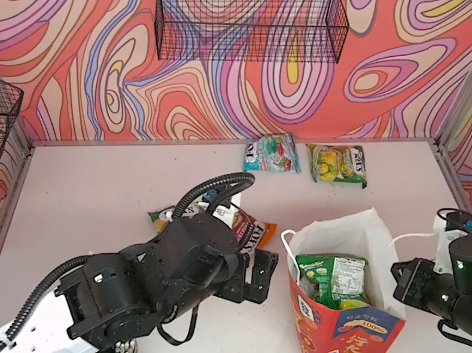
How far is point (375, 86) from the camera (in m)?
1.155
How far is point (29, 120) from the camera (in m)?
1.213
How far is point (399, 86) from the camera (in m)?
1.156
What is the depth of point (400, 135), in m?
1.284
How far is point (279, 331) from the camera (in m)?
0.893
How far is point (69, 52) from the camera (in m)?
1.064
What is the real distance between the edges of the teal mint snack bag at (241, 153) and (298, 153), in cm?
15.4
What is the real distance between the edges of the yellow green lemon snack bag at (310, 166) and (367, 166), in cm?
14.5
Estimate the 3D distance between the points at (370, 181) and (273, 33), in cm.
45.8
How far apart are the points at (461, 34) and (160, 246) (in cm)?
96.6
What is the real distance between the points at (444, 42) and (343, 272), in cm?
65.2
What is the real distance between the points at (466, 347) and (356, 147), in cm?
74.0
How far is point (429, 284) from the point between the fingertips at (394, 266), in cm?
11.1
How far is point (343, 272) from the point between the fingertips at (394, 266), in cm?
11.7
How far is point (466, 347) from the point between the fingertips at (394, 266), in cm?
18.4
